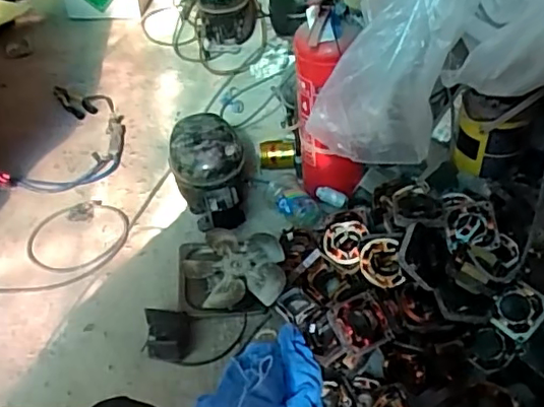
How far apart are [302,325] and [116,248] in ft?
1.399

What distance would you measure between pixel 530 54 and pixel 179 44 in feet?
4.554

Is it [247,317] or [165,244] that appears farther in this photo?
[165,244]

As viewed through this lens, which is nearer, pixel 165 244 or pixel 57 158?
pixel 165 244

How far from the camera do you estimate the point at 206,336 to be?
40.91 inches

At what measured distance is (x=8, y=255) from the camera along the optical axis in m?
1.187

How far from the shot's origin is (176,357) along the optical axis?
98.8 cm

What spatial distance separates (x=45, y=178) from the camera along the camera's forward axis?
4.409 ft

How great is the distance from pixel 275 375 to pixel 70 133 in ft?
2.860

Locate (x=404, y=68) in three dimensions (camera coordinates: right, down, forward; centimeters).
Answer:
(13.8, -14.1, 62.2)

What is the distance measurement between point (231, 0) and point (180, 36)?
0.220 metres

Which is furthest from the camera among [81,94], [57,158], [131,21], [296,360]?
[131,21]

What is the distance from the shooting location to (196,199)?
3.819 ft

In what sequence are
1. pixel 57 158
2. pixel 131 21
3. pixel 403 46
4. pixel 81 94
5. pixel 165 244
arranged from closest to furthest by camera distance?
pixel 403 46, pixel 165 244, pixel 57 158, pixel 81 94, pixel 131 21

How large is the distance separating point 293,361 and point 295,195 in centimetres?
38.0

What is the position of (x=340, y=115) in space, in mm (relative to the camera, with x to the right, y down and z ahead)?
(75, -98, 661)

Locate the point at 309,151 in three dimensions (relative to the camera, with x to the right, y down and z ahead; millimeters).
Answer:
(74, -103, 1181)

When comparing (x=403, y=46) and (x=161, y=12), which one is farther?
(x=161, y=12)

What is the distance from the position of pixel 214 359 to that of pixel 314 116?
505 mm

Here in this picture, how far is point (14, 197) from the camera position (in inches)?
51.52

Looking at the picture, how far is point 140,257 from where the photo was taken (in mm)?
1155

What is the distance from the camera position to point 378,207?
112.2 centimetres

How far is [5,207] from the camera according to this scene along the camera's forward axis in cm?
129.2
